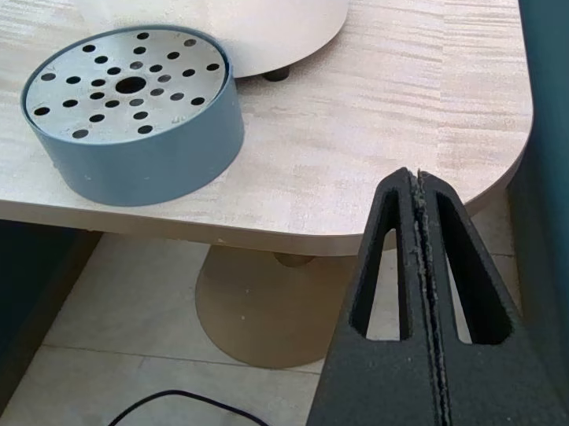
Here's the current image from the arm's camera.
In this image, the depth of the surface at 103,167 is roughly 29 centimeters.
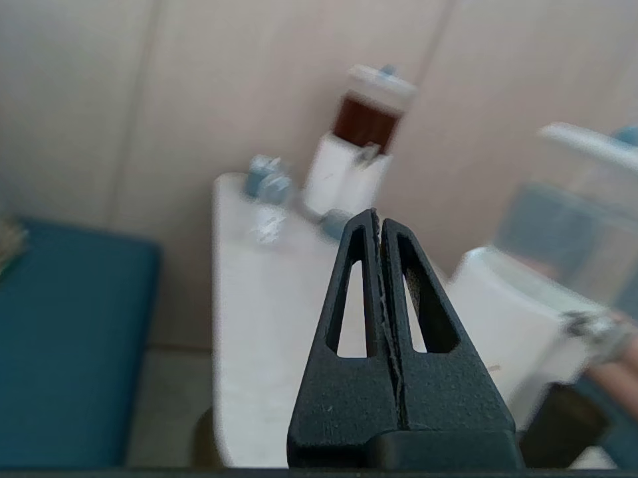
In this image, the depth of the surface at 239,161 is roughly 146 centimeters.
